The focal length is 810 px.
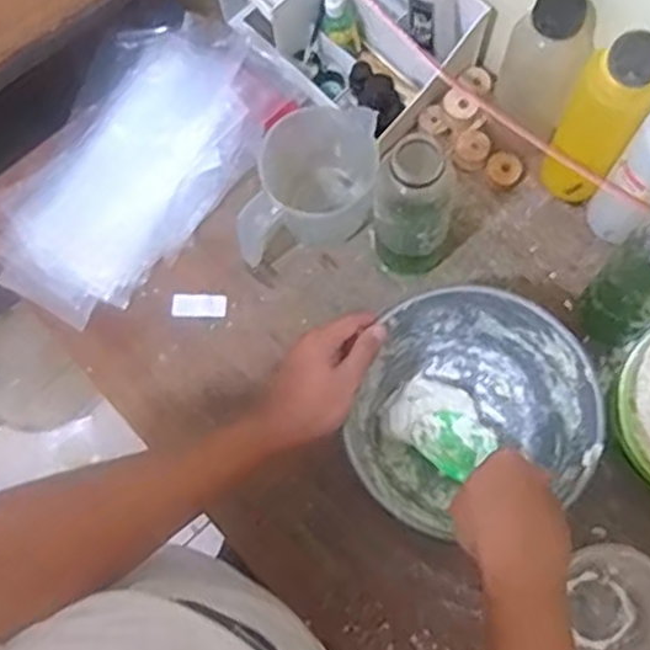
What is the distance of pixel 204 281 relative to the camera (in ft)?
2.49

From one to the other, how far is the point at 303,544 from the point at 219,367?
174 millimetres

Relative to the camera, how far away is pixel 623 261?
613 millimetres

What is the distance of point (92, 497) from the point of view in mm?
482

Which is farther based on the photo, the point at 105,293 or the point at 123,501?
the point at 105,293

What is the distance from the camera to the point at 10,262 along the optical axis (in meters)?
0.76

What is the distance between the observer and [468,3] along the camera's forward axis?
2.389ft

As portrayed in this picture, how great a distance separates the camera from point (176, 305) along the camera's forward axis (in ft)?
2.46

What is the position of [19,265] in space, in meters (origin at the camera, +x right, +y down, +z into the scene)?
(-0.285, -0.056, 0.757)

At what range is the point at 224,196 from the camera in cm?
76.6

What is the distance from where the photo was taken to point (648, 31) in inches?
23.05

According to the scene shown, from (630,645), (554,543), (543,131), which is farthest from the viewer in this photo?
(543,131)

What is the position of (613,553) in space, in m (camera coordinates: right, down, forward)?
(0.227, 0.179, 0.632)

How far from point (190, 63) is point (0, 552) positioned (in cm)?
53.7

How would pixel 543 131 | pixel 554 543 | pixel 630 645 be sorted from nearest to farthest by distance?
pixel 554 543 → pixel 630 645 → pixel 543 131

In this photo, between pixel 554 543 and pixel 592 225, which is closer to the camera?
pixel 554 543

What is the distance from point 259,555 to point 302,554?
3.6cm

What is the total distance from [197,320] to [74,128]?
0.24 m

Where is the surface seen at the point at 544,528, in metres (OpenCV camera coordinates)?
(0.130, 0.120, 0.475)

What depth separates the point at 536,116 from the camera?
734 millimetres

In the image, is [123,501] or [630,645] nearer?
[123,501]

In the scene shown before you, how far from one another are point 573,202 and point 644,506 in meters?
0.28

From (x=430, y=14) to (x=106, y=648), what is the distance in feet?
1.94
